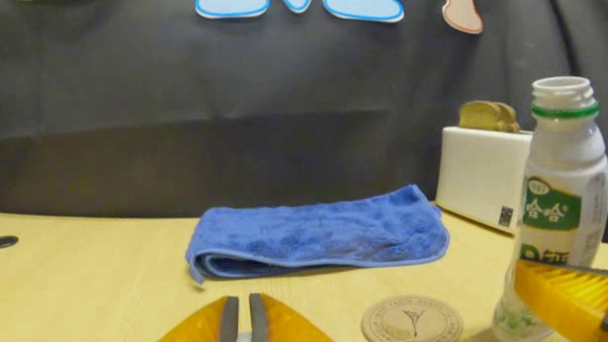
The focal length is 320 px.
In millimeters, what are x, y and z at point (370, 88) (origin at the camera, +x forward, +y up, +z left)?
(551, 168, -126)

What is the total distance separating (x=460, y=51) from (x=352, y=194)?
41.2 cm

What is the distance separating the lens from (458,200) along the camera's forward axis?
1.656 ft

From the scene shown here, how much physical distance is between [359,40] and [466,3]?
0.994ft

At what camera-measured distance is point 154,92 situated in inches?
18.31

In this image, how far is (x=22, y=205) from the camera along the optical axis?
17.68 inches

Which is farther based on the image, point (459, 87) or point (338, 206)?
point (459, 87)

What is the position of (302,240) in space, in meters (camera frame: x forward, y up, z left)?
(0.381, -0.098, 0.000)

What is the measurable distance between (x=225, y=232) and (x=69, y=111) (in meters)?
0.37

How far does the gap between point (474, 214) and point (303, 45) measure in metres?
0.44

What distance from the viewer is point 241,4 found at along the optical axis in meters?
0.47

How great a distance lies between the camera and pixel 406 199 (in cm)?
49.1

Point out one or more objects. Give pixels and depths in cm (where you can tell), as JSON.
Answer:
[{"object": "folded blue towel", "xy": [316, 235], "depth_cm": 38.9}, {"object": "round cork coaster", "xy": [412, 324], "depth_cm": 23.3}, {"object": "wooden table", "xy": [49, 314], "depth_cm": 20.5}, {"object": "bottle", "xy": [562, 196]}]

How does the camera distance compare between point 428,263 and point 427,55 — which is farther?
point 427,55

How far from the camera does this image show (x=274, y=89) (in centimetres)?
51.4

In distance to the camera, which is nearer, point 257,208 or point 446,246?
point 446,246

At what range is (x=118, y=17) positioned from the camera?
416 mm

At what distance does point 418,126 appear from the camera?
58.7cm
